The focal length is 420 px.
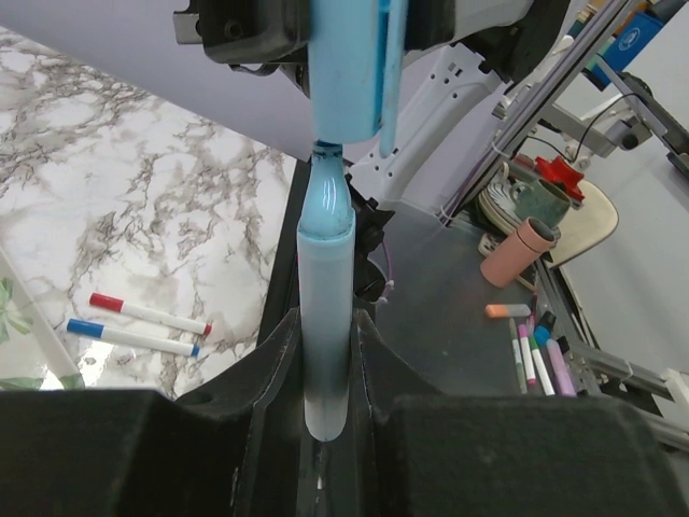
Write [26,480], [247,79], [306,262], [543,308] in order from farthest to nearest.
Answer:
[543,308] → [247,79] → [306,262] → [26,480]

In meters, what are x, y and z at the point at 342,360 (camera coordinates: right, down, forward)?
(-0.001, 0.029, 0.127)

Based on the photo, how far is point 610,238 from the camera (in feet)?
8.59

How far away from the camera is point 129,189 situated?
0.55 m

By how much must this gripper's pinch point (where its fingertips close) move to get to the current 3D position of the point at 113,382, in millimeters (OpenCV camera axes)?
(-210, 91, 237)

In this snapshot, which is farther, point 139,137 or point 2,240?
point 139,137

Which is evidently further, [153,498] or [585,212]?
[585,212]

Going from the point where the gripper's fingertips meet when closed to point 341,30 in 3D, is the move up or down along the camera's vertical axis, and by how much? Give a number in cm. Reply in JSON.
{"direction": "up", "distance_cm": 6.2}

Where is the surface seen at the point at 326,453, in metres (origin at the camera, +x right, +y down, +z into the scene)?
(-0.022, 0.198, 0.436)

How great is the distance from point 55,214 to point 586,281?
2895 mm

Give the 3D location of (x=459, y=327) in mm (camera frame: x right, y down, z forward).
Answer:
(180, 103, 677)

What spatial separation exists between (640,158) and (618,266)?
730 millimetres

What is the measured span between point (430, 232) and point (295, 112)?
0.34 metres

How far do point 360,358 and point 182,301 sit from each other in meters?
0.43

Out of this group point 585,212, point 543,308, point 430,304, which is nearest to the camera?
point 430,304

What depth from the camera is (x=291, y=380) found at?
0.304ft

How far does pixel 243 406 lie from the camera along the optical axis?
0.07m

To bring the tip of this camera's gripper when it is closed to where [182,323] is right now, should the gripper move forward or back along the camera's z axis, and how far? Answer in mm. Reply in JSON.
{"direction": "forward", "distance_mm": 300}

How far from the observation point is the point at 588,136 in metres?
0.75

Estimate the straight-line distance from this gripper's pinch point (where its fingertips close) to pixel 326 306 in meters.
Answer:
0.04

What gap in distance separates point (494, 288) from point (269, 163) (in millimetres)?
479

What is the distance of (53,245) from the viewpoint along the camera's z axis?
44.7cm

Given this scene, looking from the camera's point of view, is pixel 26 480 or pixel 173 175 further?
pixel 173 175

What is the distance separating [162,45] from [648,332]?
2.51 m

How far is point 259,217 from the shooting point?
63.3cm

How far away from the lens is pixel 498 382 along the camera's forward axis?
25.00 inches

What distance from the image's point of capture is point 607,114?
0.76m
